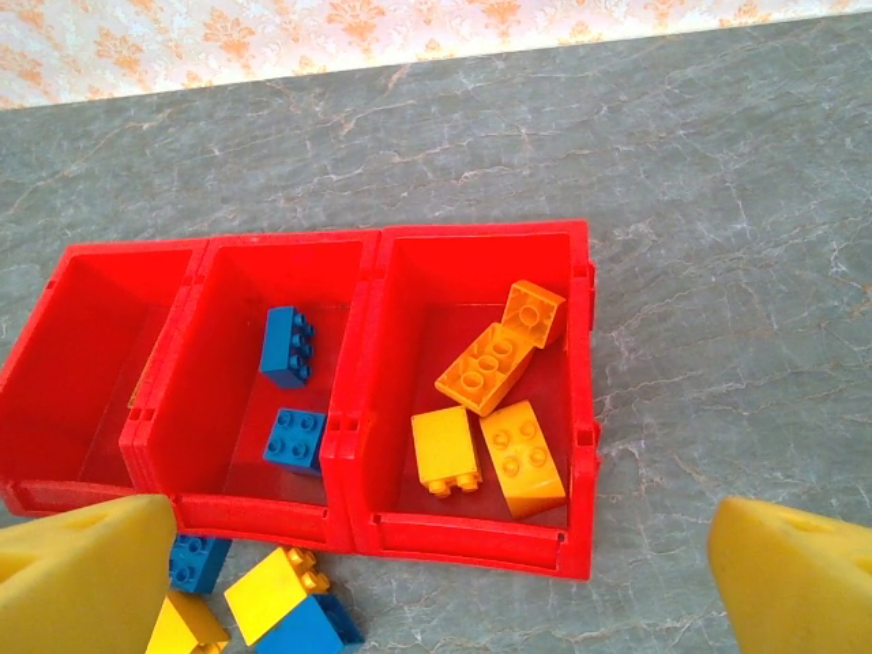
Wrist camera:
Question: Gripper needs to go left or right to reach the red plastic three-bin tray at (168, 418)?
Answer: Left.

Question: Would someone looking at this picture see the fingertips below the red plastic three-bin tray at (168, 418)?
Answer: Yes.

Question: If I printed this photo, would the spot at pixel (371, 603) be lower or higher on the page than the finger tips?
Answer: Lower.

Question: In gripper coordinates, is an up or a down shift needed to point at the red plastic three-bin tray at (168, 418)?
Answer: Down.

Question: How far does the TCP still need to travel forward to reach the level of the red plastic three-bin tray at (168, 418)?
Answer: 17.9 cm.

